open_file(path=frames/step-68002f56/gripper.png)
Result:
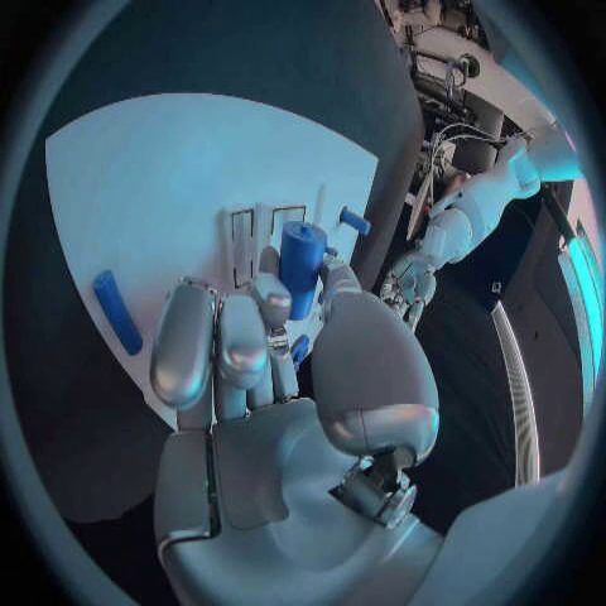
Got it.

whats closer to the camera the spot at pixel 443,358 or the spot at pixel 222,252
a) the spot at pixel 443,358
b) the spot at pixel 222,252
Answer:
b
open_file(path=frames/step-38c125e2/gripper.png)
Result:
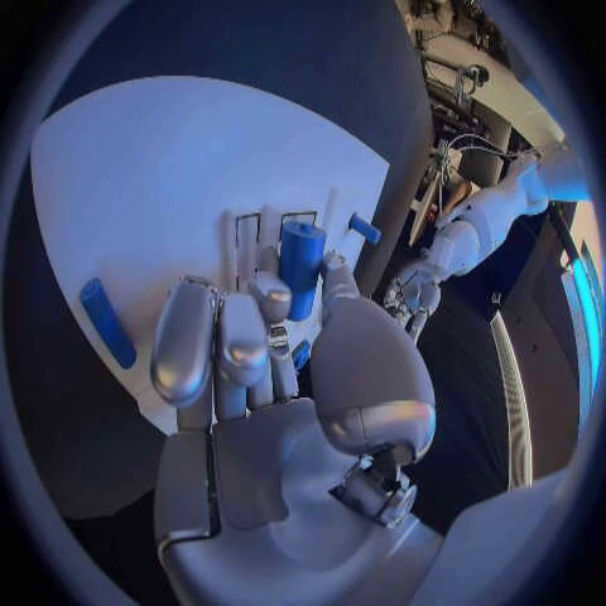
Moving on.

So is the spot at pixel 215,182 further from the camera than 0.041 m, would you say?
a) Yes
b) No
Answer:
a
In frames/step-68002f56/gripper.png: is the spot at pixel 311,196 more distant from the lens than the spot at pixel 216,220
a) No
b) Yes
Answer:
b
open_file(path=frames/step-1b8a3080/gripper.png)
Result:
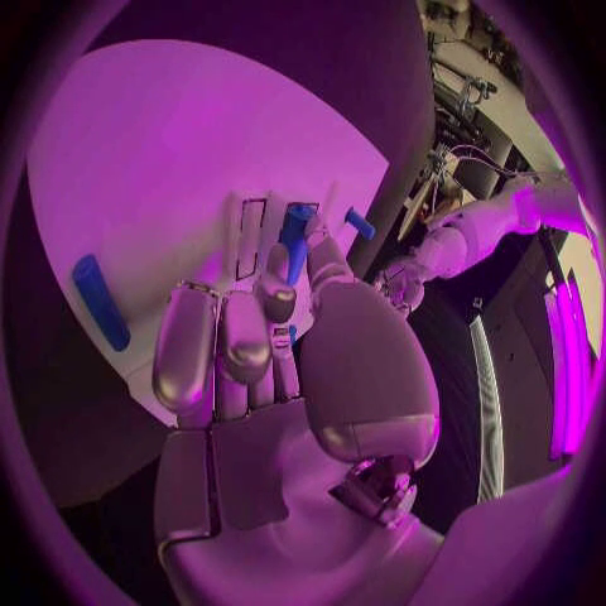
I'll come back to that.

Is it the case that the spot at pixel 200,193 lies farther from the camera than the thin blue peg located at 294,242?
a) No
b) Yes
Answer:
a
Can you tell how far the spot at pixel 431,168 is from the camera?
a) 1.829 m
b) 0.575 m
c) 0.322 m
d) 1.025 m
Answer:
d
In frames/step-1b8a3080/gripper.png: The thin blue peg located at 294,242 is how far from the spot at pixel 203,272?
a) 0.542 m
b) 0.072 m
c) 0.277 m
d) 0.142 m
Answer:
b
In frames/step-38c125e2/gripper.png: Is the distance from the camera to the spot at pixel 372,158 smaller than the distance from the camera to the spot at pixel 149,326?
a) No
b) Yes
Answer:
a
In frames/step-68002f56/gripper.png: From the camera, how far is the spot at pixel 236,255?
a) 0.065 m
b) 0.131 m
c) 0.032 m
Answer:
b
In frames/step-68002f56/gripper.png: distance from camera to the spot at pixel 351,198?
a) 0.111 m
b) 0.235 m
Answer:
b
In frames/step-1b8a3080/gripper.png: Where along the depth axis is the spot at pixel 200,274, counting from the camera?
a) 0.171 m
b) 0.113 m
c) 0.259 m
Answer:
b
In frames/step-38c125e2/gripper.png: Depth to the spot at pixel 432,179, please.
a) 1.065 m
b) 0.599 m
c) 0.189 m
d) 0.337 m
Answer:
a
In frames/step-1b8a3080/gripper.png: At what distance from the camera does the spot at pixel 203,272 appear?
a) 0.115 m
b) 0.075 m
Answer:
a
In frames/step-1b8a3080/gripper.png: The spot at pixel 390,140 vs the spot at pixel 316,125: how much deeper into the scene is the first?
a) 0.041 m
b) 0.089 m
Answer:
b
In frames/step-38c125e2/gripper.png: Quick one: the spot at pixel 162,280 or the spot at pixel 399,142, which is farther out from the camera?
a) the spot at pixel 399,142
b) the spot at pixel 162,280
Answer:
a
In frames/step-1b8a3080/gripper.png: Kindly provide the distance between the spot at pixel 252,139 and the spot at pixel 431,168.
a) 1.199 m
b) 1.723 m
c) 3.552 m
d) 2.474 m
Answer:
b
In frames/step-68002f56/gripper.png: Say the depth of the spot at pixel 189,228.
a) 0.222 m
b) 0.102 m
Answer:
b
